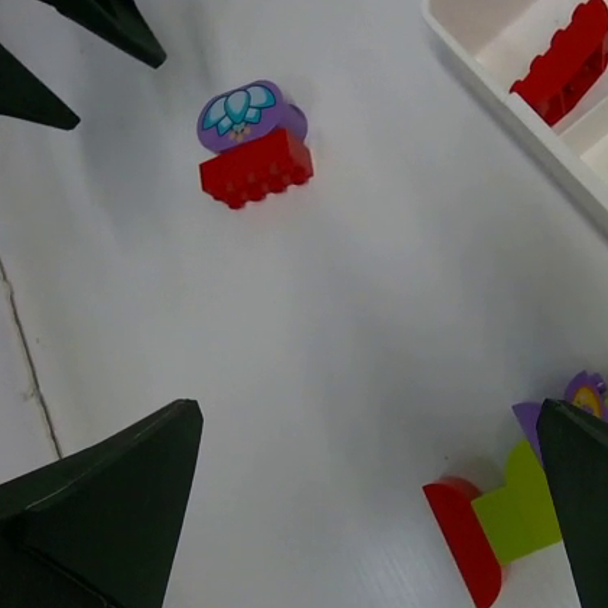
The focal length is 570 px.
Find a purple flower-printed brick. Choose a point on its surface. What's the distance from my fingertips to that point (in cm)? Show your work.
Where the fingertips would meet: at (368, 416), depth ≈ 14.9 cm
Purple flower-printed brick: at (247, 113), depth ≈ 34.5 cm
Ahead = object depth - fingertip depth = 34.5 - 14.9 = 19.6 cm
Right of the fingertips ≈ -7.7 cm
Down from the fingertips ≈ -15.6 cm
Total distance = √(ahead² + right² + down²) = √(19.6² + (-7.7)² + (-15.6)²) = 26.2 cm
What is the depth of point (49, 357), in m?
0.419
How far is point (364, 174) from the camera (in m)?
0.346
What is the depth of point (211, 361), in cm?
36.8
